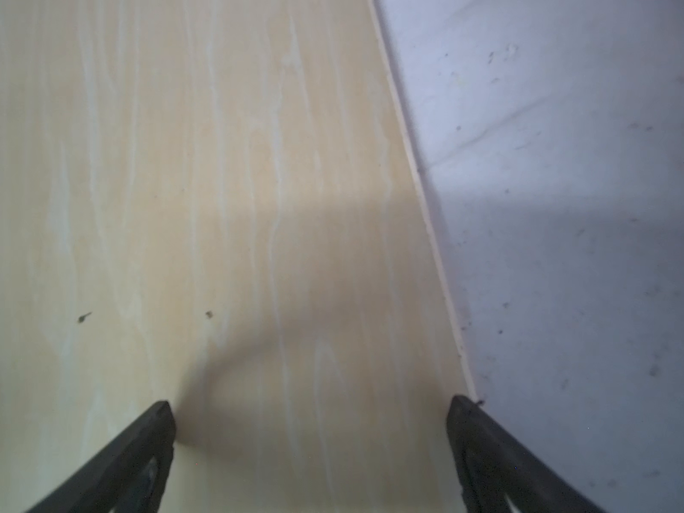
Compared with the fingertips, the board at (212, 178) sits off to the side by 1.4in left.
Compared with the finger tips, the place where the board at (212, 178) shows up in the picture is higher.
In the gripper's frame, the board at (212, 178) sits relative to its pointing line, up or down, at 2.5in up.
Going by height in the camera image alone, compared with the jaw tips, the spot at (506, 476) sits lower.
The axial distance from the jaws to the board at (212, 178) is 1.8in.
